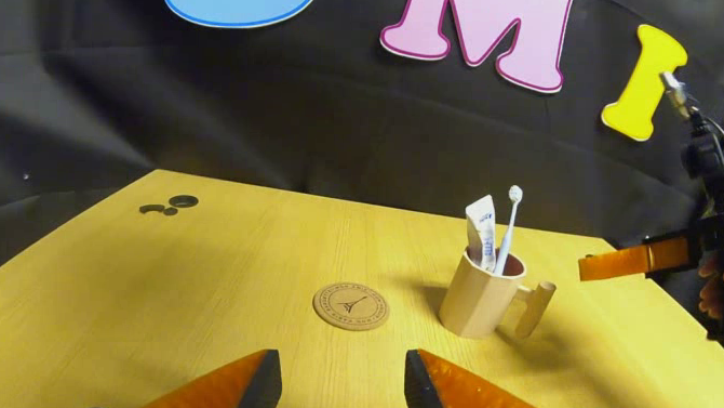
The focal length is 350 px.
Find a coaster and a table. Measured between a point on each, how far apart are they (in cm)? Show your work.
Coaster: at (351, 306), depth ~ 37.6 cm
Table: at (146, 292), depth ~ 32.2 cm
Offset across the image ~ 22.7 cm
Depth offset = 37.6 - 32.2 = 5.4 cm
Total distance = sqrt(offset across the image**2 + depth offset**2) = sqrt(22.7**2 + 5.4**2) = 23.3 cm
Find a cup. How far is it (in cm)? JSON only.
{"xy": [482, 294], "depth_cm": 32.7}
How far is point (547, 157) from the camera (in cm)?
62.0
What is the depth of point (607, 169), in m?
0.622
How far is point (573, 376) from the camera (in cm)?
29.0
